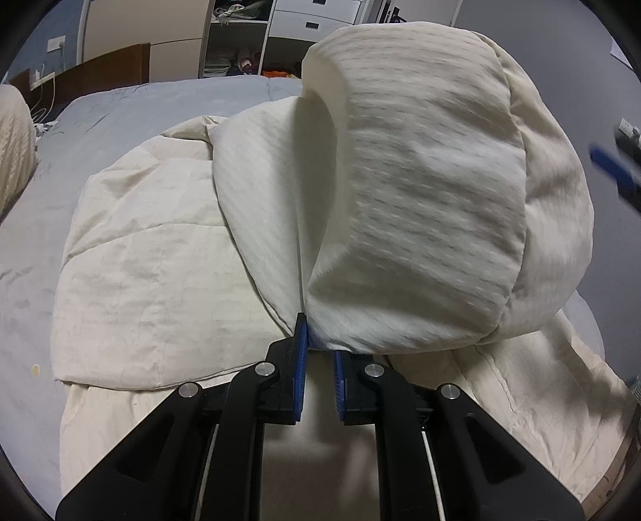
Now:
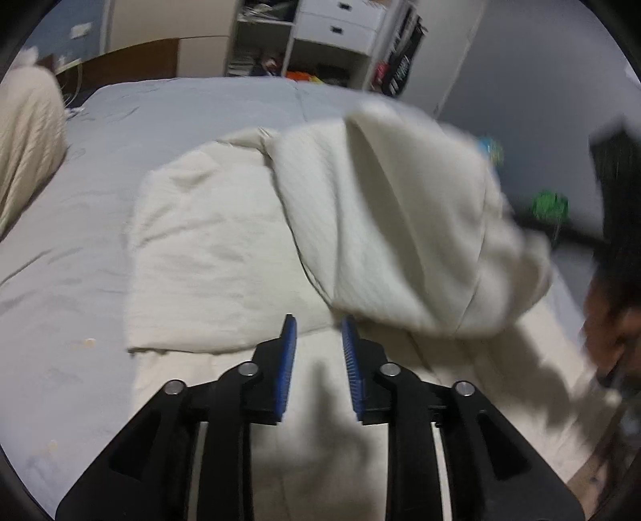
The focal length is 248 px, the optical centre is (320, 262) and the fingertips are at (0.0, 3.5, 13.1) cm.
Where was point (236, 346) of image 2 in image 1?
[151, 386]
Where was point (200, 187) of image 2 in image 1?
[132, 190]
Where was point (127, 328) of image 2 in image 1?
[51, 359]
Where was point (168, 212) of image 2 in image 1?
[99, 222]
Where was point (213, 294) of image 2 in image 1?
[125, 323]
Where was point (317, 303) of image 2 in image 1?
[244, 333]
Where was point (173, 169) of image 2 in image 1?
[110, 172]
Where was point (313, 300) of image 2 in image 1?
[240, 330]
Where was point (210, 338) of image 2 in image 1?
[124, 376]
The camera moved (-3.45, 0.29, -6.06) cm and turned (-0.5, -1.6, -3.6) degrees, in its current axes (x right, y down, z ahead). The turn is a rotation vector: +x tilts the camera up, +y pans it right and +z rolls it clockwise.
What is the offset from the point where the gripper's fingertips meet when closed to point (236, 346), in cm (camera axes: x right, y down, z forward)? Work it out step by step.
Match in image 1: (151, 386)
Lens distortion: too large to triangulate
Depth ≈ 16.0 cm
Right of the camera ≈ -5.9 cm
Down from the camera ≈ 5.8 cm
From the fingertips = (right, down, depth) - fingertips = (-5.9, 5.8, 16.0) - (0.0, 3.5, 13.1) = (-5.9, 2.3, 2.9) cm
Would the fingertips close on that exact spot? no
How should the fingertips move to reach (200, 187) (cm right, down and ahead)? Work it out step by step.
Match in image 1: (132, 190)
Lens distortion: too large to triangulate
Depth ≈ 24.5 cm
Right of the camera ≈ -13.5 cm
Down from the camera ≈ -8.4 cm
From the fingertips = (right, down, depth) - fingertips = (-13.5, -8.4, 24.5) - (0.0, 3.5, 13.1) = (-13.5, -11.9, 11.4) cm
Would the fingertips close on that exact spot? no
